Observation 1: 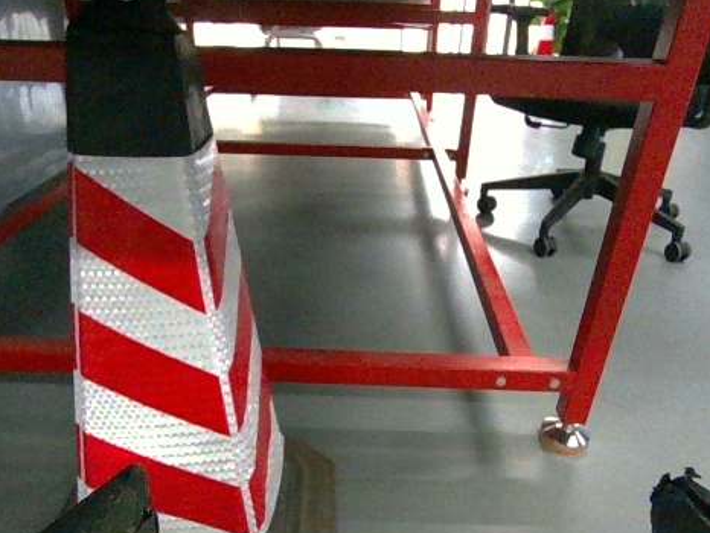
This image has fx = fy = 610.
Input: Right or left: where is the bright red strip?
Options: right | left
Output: left
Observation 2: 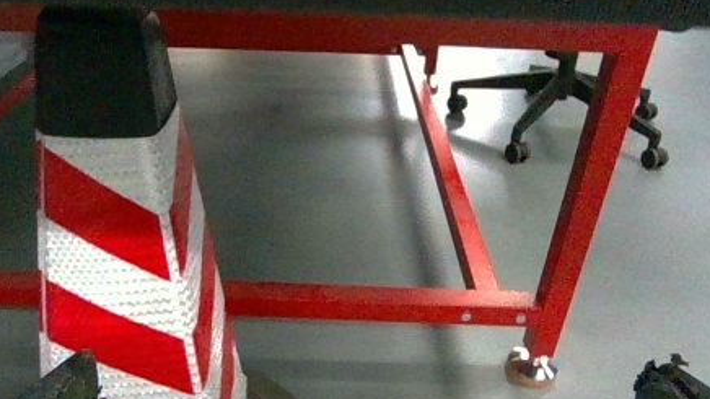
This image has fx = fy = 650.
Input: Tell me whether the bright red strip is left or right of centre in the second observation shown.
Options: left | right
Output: left
